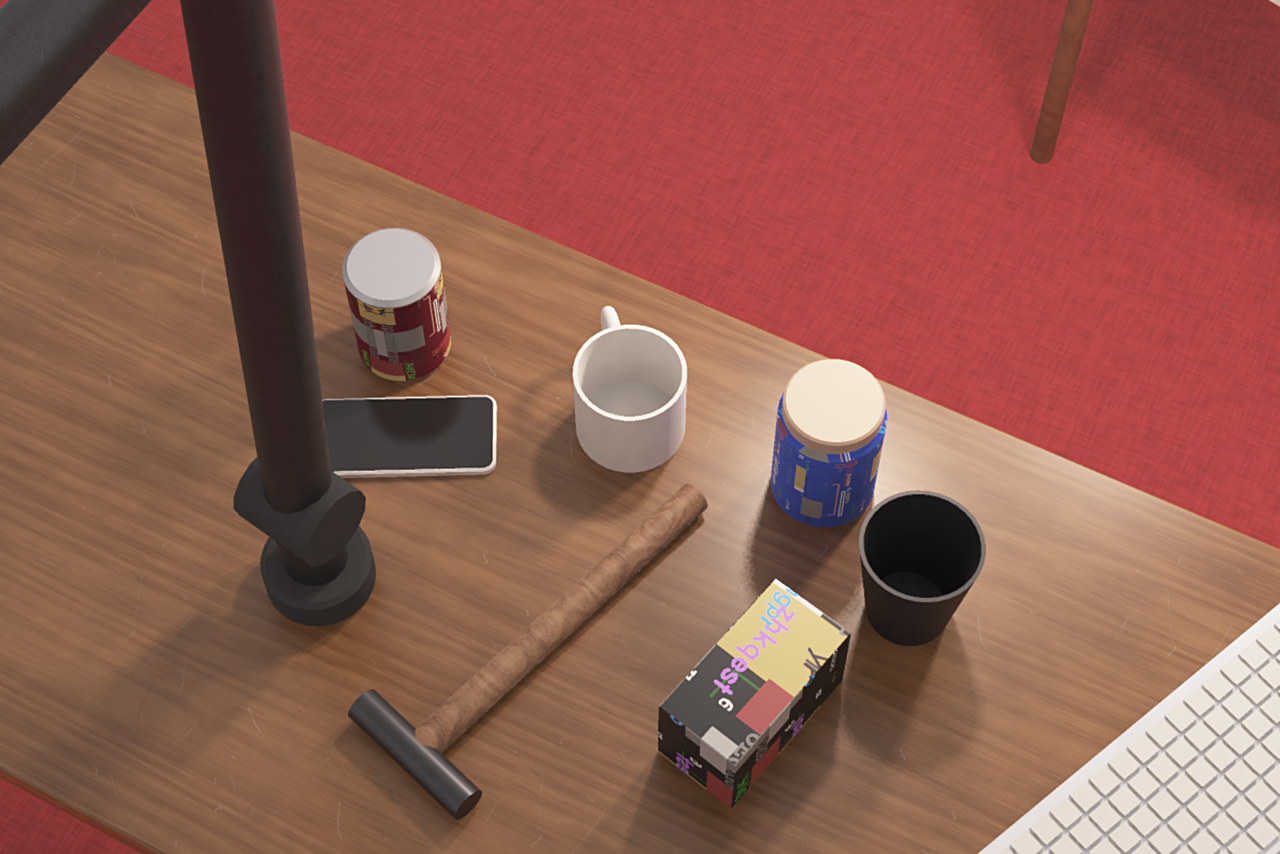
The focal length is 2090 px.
Along the viewing direction, how far away is the mug @ <629, 388>, in centimeters? A rough figure will do. Digits only.
Answer: 164
Along the viewing direction, how far away is pixel <400, 199>, in centimeters? A rough figure will do. Digits only.
Answer: 174
Along the viewing direction, how far away is the can @ <397, 303>, in centimeters? A rough figure will do. Digits only.
Answer: 156
Along the viewing direction, how far away is the phone @ <411, 436>, in centimeters? A rough figure will do. Digits only.
Answer: 161
Along the viewing direction, how far away is the cup @ <918, 564>, in centimeters? A rough figure will do. Digits only.
Answer: 155
Along the viewing direction, how far away is pixel <135, 35>, in centimeters? A rough figure will do. Digits only.
Answer: 266
